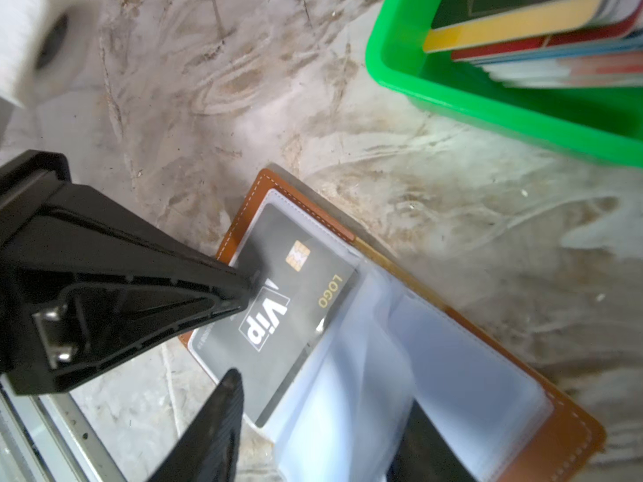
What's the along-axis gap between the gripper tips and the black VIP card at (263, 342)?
1.5in
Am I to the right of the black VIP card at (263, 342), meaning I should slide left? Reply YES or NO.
YES
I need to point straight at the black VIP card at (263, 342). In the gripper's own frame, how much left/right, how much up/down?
0.9in left and 1.0in down
